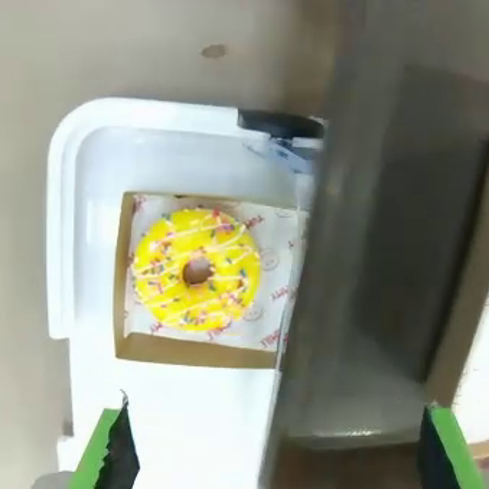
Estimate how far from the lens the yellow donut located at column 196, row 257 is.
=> About 0.37 m
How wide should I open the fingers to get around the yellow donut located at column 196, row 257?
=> About 0.09 m
